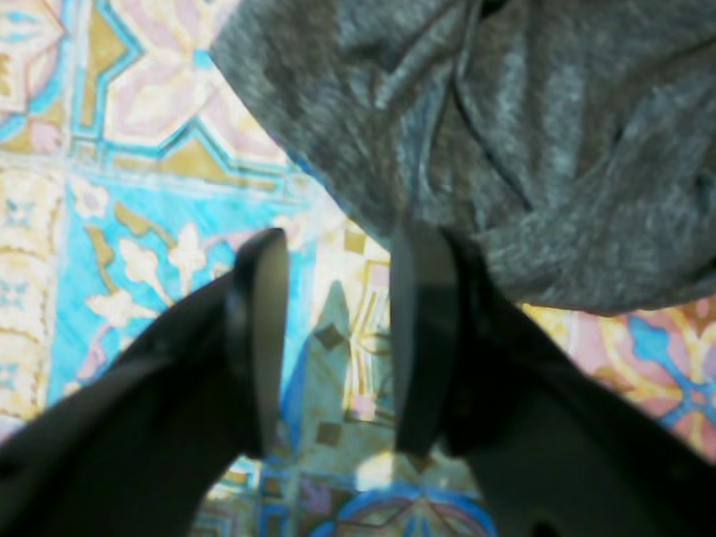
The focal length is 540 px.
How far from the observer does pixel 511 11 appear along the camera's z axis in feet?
0.597

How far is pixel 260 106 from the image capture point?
18.2 centimetres

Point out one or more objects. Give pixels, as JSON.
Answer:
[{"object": "t-shirt", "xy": [605, 114]}]

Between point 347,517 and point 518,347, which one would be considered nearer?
point 518,347

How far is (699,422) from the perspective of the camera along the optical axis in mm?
180

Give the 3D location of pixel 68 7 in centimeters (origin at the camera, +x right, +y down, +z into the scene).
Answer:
(-10.0, -9.0, 19.0)

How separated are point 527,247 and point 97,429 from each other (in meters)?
0.144

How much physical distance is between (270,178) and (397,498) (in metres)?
0.119

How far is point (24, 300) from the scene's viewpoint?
0.186 meters

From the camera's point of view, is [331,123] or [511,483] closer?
[511,483]

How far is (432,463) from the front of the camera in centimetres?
18.3

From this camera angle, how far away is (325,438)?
184 mm

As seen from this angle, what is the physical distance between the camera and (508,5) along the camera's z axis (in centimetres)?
18.3

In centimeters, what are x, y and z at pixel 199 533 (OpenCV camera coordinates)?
(-5.5, 9.3, 18.3)

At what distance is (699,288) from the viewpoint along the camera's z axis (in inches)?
6.91

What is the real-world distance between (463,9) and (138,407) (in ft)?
0.536

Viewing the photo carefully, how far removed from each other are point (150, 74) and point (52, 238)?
2.59 inches
